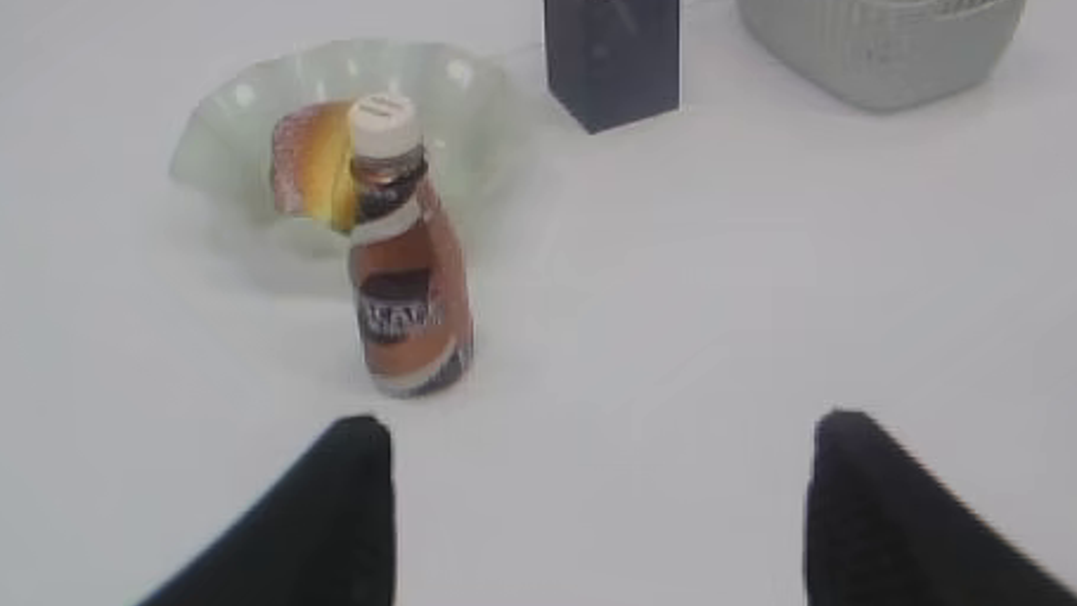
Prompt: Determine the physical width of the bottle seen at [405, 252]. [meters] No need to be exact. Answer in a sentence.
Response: Width-wise, the bottle seen at [405, 252] comes in at 0.05 m.

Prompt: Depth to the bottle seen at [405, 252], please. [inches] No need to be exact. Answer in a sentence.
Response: The depth of the bottle seen at [405, 252] is 21 in.

